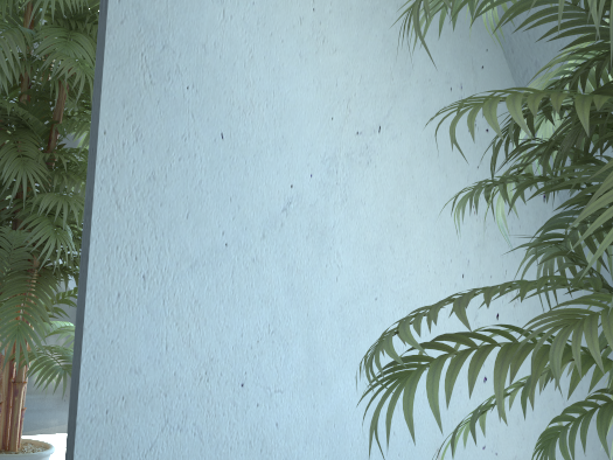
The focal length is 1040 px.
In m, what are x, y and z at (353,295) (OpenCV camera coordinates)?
(0.11, 0.15, 2.38)

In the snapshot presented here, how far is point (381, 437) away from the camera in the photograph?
2.45 metres

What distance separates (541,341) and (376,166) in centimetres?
132

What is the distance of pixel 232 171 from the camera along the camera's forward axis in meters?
2.15

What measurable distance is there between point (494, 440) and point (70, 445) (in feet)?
4.00

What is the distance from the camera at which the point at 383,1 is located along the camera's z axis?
96.1 inches

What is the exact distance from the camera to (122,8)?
77.7 inches

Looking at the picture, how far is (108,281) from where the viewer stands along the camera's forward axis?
1.96m

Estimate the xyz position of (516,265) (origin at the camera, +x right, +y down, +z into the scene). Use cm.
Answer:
(56, 9, 277)

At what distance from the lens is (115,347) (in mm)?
1975

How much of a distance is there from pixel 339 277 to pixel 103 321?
2.00 ft

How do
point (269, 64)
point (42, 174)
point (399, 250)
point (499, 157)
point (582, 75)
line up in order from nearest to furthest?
point (582, 75)
point (42, 174)
point (269, 64)
point (399, 250)
point (499, 157)

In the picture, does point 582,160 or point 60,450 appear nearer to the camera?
point 582,160

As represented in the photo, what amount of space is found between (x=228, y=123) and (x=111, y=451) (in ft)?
2.28

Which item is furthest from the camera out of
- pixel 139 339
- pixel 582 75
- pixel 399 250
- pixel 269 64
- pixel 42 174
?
pixel 399 250

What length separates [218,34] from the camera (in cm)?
213

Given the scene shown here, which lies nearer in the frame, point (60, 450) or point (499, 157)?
point (60, 450)

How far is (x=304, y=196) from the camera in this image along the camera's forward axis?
7.49ft

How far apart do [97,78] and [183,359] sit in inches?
22.8

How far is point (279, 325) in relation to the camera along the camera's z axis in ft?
7.35

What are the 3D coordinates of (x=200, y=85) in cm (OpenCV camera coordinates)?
(-22, -29, 210)

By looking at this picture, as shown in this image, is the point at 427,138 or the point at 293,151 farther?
the point at 427,138

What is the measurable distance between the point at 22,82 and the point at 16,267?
34cm
